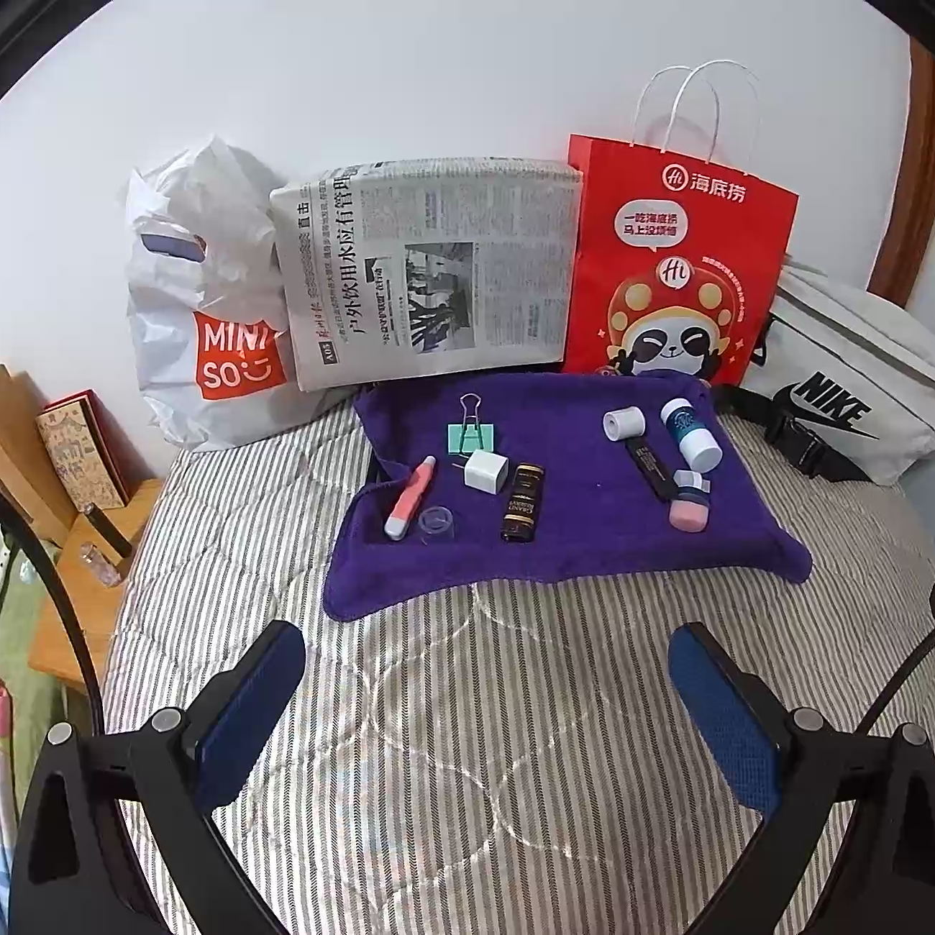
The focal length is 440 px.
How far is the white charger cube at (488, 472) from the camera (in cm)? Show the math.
Real size: about 3.5 cm
Opposite edges: (465, 464), (506, 478)
Size in pixels = sqrt((506 - 465)^2 + (478 - 464)^2) = 43 px
Distance from the camera = focal length * real size / size in pixels = 440 * 3.5 / 43 = 35.8 cm
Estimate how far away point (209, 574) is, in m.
0.319
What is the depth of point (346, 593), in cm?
29.6
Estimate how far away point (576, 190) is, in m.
0.311
